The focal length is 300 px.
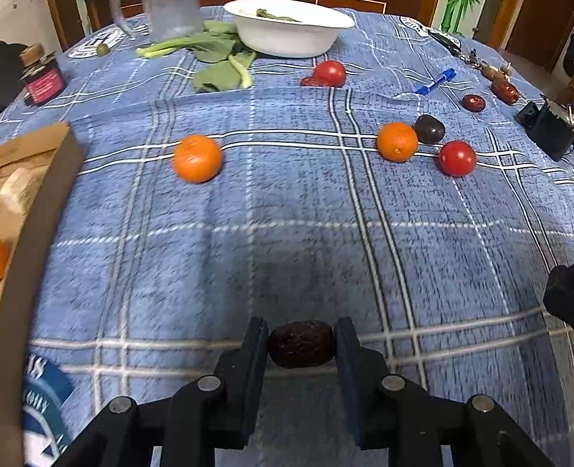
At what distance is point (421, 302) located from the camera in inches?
5.97

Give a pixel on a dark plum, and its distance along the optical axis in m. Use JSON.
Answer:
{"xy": [429, 128], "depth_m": 0.216}

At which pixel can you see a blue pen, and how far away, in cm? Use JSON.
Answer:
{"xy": [437, 82], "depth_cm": 29.3}

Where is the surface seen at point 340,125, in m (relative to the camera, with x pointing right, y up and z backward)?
(0.043, 0.089, -0.232)

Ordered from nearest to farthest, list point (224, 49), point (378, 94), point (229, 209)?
point (229, 209) → point (378, 94) → point (224, 49)

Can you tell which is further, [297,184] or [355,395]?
[297,184]

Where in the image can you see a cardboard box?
(35, 232)

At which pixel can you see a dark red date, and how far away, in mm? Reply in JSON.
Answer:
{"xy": [301, 345], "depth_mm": 110}

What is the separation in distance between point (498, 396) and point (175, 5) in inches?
19.66

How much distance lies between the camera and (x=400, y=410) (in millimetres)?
61

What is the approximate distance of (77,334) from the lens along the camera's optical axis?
0.13 metres

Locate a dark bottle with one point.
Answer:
(43,81)

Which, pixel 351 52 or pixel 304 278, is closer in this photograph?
pixel 304 278

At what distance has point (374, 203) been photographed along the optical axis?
19.0 centimetres

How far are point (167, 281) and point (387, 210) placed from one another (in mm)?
142

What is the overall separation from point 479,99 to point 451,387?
11.76 inches

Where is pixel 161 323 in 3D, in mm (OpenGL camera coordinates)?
(-66, -46, -140)

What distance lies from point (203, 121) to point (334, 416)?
230 mm

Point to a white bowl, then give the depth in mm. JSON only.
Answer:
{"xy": [288, 25], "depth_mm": 244}

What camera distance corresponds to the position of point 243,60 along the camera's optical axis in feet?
0.94

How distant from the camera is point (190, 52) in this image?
0.31 metres

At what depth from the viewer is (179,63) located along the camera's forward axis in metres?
0.29

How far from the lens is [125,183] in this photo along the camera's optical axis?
19.5 cm
